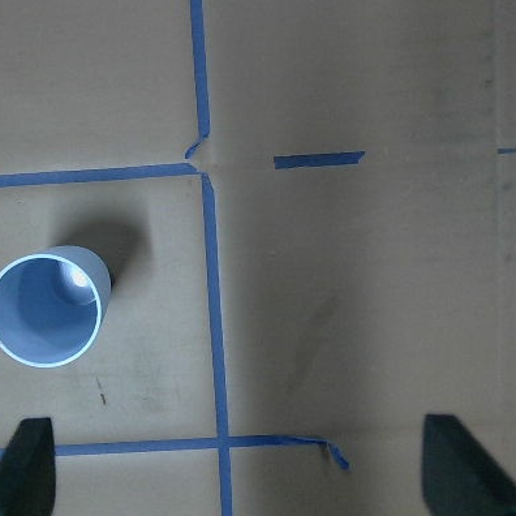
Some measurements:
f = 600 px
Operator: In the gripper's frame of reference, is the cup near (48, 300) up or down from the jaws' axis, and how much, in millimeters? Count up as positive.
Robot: -58
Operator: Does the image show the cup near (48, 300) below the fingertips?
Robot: no
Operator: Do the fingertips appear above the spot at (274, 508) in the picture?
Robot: yes
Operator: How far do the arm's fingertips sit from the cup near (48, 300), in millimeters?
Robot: 369
